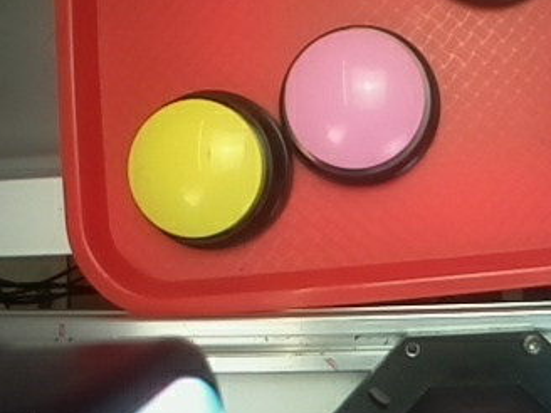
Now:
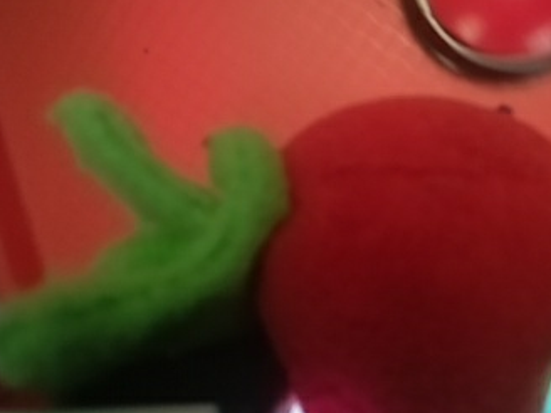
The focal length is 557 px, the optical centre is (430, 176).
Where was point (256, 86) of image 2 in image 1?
out of view
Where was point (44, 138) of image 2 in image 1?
[131, 19]
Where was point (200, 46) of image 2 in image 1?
out of view
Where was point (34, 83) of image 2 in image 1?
out of view
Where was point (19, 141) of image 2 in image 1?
[110, 20]
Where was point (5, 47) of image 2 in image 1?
out of view
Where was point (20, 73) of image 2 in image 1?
out of view
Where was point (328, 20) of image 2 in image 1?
out of view
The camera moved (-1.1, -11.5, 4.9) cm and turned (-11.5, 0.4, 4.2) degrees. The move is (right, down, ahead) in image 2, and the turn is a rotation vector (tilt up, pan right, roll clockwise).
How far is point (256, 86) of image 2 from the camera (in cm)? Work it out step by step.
Match in image 1: out of view, so can't triangulate
Depth ≈ 22.5 cm
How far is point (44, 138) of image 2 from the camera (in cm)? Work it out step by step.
Match in image 1: (131, 19)
Lens distortion: too large to triangulate
Depth ≈ 22.5 cm
